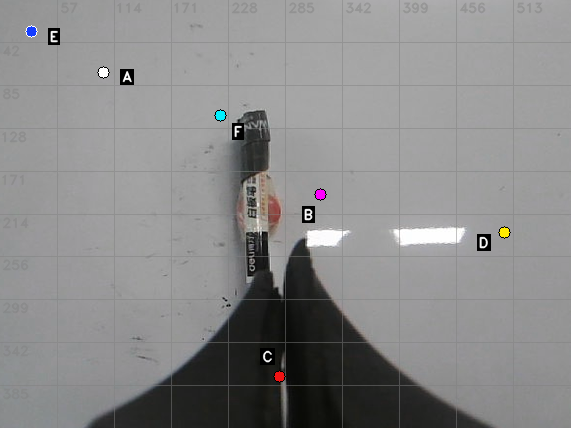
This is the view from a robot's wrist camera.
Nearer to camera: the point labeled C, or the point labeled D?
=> point labeled C
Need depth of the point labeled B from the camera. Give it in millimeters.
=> 339
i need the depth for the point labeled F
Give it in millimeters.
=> 343
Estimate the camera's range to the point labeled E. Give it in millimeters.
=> 349
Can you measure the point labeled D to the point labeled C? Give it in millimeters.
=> 291
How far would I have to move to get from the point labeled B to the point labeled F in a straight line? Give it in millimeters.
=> 92
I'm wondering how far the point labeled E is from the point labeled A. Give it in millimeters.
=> 62
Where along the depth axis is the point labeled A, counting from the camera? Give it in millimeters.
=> 346
